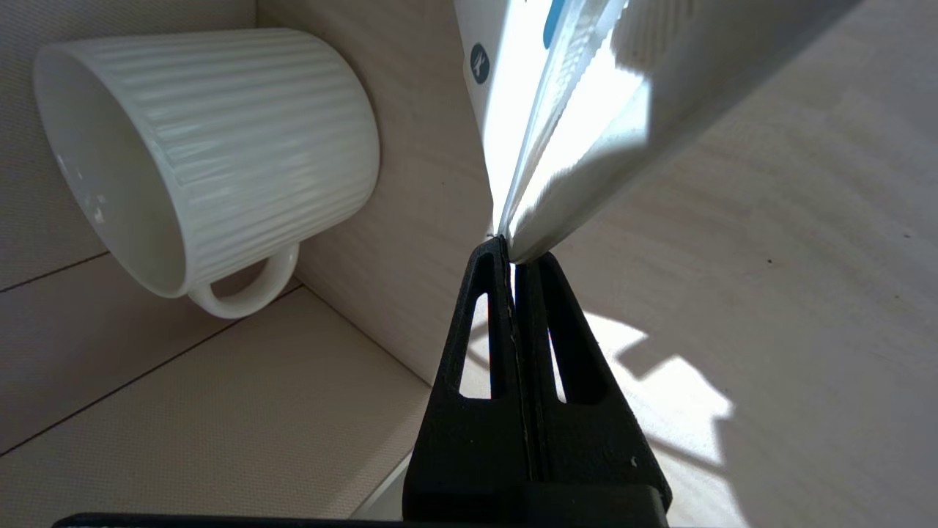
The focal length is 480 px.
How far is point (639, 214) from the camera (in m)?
0.17
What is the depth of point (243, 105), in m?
0.17
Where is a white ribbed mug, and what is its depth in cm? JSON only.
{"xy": [209, 125], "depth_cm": 15.4}
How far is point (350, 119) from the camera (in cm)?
20.2
